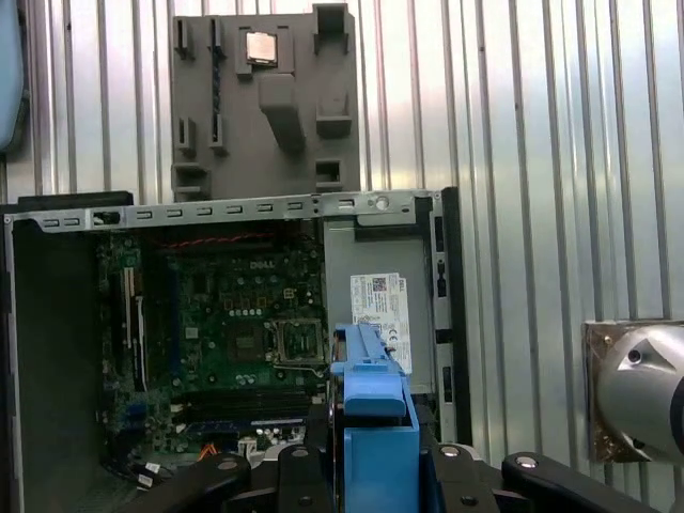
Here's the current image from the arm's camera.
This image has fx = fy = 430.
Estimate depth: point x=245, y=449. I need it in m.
0.435 m
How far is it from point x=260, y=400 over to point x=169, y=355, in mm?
107 mm
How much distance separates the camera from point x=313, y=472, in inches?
4.1 in
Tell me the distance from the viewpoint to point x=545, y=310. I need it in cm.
48.8 cm
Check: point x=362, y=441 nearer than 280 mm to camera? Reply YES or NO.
YES
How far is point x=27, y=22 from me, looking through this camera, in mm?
484 mm
